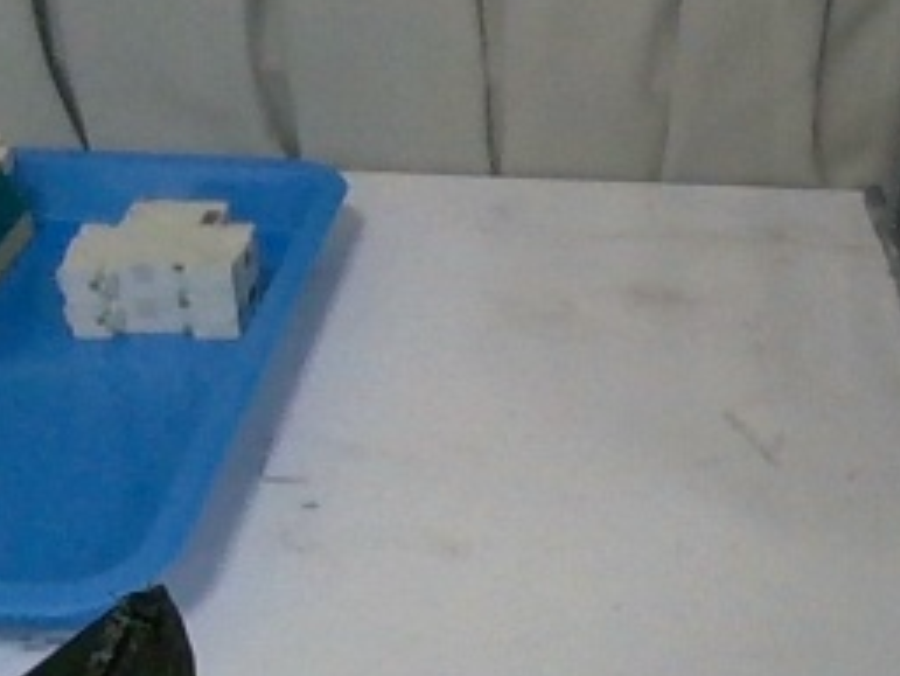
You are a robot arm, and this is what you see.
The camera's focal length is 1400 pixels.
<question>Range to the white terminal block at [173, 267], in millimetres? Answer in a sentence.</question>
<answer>In camera coordinates, the white terminal block at [173, 267] has a depth of 601 mm.</answer>
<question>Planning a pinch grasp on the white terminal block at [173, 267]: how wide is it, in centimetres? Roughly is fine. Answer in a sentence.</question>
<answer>The real-world width of the white terminal block at [173, 267] is close to 8 cm.</answer>
